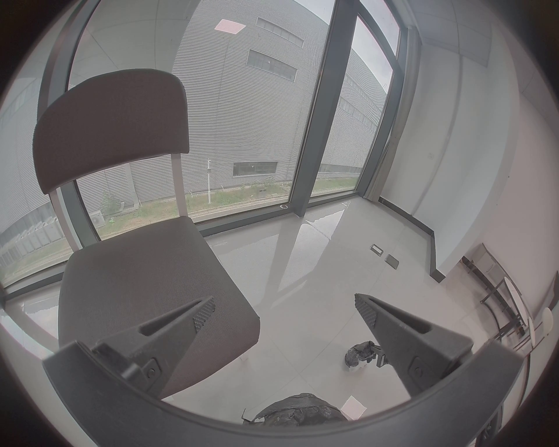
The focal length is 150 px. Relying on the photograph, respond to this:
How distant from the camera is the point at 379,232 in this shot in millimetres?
1420

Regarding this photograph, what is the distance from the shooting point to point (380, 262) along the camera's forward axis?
3.393ft

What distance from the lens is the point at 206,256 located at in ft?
0.94

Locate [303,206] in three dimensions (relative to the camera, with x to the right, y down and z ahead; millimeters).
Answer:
(212, -152, 1277)

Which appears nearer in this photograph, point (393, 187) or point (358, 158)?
point (358, 158)

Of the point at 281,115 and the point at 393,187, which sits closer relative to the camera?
the point at 281,115

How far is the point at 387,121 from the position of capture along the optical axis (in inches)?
61.46

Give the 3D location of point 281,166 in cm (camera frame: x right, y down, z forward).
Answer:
(1.7, -44.1, 110.4)

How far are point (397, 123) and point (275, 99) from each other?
1890 mm

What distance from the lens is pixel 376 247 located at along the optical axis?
118.6cm

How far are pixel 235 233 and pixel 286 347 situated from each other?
2.418ft

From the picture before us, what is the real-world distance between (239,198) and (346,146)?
4.199 feet

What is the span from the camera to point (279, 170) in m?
1.11

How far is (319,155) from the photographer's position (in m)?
1.04

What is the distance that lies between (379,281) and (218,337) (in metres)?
1.07

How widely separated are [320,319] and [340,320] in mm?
107

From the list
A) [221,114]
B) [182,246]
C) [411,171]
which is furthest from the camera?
[411,171]

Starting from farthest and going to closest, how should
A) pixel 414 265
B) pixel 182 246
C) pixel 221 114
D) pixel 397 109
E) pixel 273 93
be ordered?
pixel 397 109 → pixel 414 265 → pixel 273 93 → pixel 221 114 → pixel 182 246

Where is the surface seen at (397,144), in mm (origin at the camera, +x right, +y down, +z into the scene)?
(1683, -1138, 1634)

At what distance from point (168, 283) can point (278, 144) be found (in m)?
1.02

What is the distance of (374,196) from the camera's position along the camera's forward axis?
2.08 meters

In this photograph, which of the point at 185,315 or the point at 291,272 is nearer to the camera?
the point at 185,315

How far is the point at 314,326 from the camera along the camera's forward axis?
1.964 ft
